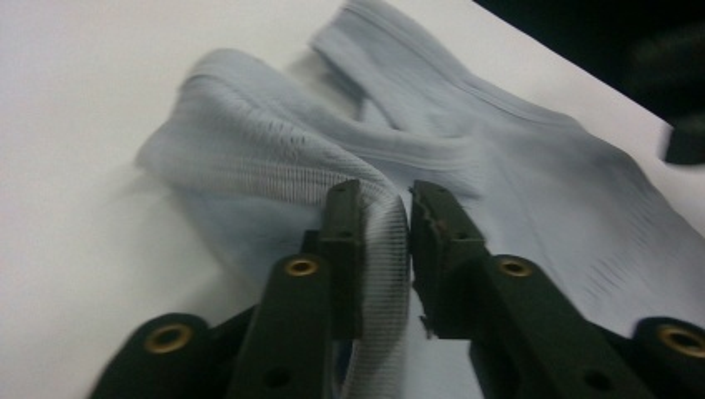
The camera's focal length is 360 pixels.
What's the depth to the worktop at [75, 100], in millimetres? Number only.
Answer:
195
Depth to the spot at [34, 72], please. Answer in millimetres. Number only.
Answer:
198
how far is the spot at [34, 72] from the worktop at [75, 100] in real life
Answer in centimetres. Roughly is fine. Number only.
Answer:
3
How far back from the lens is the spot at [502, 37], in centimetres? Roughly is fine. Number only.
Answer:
36
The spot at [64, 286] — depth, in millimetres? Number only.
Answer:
144
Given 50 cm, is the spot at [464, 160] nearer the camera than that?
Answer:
yep
